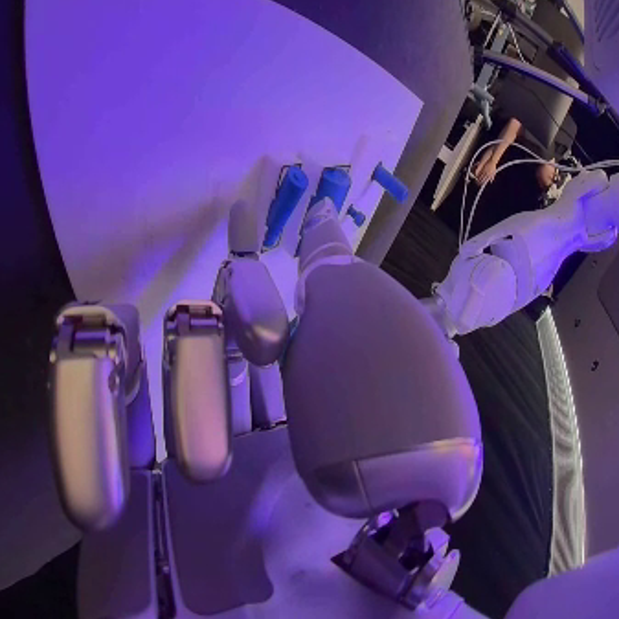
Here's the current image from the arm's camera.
Depth estimate for the board at 182,85, please. Give it in inches. Number only. Answer: 2.9
what depth is point 138,219 at
Give it in inches. Number only. Answer: 3.6
Can you tell how far point 138,48 is from the camera? Give it in inches. Number only. Answer: 2.0
Camera distance of point 496,425? Give it in inches. Number only. Answer: 46.6
For my depth test, please say which of point 327,28 and point 483,294 is the farther object. Answer: point 483,294
How much deeper does point 395,129 sit in the image than point 90,112? Give it in inches. Number only. Answer: 7.9
How much distance lies between point 138,219 and the board at 182,85, point to point? Give it in inches. Number only. Answer: 2.0
